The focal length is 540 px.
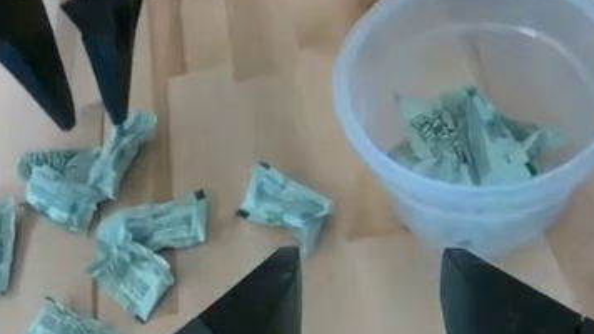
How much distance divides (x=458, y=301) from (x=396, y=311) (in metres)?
0.152

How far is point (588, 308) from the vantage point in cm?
21.8

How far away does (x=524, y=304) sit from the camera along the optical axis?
77 millimetres

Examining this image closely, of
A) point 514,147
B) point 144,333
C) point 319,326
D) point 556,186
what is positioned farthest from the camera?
point 144,333

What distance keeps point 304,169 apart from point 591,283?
0.146 metres

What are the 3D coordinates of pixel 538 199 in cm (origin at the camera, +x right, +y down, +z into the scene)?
(7.6, 1.0, 16.5)

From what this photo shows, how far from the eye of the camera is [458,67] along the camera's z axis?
0.823 feet

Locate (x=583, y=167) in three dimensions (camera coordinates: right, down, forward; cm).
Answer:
(8.9, 0.0, 16.3)

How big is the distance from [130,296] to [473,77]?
200mm

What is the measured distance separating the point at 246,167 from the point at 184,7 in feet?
0.487

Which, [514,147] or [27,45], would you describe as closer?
[514,147]

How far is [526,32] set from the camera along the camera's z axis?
0.223 metres

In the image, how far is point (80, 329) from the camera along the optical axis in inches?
10.43

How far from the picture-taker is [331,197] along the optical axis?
10.88 inches

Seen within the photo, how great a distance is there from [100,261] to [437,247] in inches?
6.80

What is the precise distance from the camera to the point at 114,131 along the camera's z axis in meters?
0.328

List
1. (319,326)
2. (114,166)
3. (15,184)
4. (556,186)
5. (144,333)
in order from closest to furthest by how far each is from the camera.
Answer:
(556,186) → (319,326) → (144,333) → (114,166) → (15,184)

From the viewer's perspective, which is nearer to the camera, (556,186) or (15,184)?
(556,186)

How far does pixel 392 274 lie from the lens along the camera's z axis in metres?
0.247

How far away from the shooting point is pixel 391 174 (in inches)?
7.08

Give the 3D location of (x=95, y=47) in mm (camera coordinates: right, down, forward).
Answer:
(-96, -57, 264)

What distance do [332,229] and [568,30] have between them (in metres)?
0.136

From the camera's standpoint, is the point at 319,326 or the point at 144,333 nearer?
the point at 319,326
